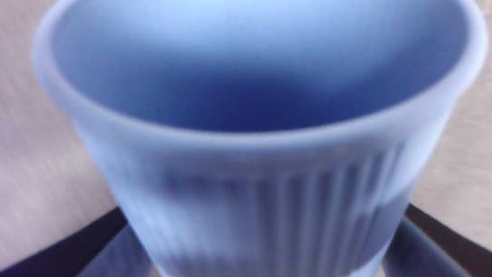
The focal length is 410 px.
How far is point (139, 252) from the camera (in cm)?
10.7
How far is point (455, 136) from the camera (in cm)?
22.5
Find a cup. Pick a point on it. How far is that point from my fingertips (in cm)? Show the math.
Where the fingertips would meet: at (267, 195), depth ≈ 13.4 cm
Cup: at (257, 90), depth ≈ 13.0 cm
Ahead = object depth − fingertip depth = 13.0 − 13.4 = -0.4 cm
Right of the fingertips ≈ -0.3 cm
Down from the fingertips ≈ -3.4 cm
Total distance = √(ahead² + right² + down²) = √((-0.4)² + (-0.3)² + (-3.4)²) = 3.4 cm
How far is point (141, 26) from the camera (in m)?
0.104
